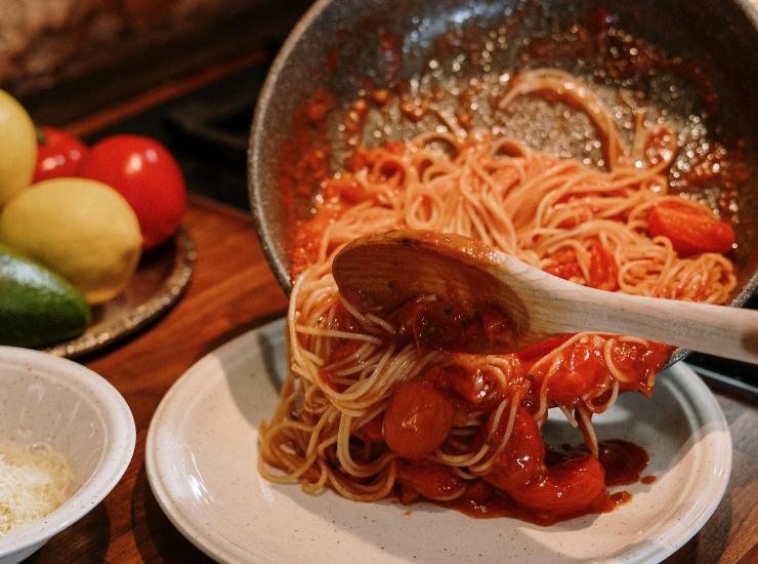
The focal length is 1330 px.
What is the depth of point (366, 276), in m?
0.561
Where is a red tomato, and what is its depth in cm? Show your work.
Position in the image: (141, 182)
Opposite edges: (104, 138), (178, 226)
Apparent span = √((178 - 104)² + (226 - 138)²) = 115 px
Actual span ≈ 6.5 cm
Depth = focal length × actual span / apparent span = 1330 × 6.5 / 115 = 75.2 cm
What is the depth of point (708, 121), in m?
0.661
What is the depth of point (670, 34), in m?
0.671
